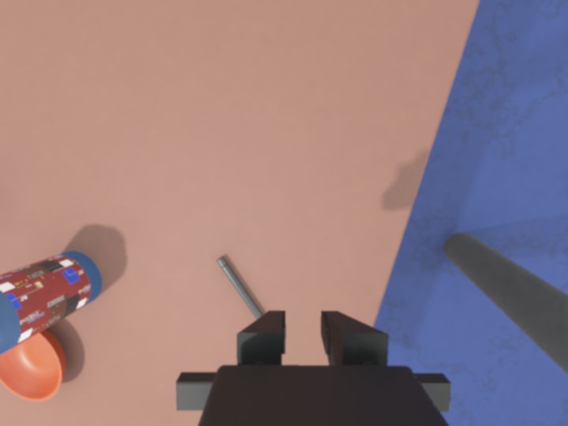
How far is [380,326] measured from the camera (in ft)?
3.047

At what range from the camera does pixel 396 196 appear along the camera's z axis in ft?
0.791

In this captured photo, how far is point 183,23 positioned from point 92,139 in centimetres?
13.6

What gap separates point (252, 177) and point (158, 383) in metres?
0.249

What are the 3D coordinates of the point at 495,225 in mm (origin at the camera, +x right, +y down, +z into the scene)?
(578, 33, 813)

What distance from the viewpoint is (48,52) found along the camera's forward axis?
0.274 m

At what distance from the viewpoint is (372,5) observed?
21.9cm

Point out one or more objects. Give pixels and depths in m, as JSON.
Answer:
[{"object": "bottle", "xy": [45, 295], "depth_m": 0.253}, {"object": "pen", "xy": [239, 287], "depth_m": 0.275}, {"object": "bowl", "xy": [34, 368], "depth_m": 0.347}]

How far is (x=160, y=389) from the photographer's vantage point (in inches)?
12.76

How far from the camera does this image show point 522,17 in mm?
717

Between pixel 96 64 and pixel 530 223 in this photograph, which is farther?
pixel 530 223

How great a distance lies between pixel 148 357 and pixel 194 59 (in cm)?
30.0

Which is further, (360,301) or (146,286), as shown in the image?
(146,286)

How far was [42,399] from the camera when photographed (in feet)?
1.075

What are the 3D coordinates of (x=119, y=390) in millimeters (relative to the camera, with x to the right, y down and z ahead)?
(-185, 199, 335)

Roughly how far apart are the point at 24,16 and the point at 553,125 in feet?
3.372

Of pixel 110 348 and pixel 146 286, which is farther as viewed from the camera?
pixel 110 348

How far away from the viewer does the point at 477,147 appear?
30.94 inches
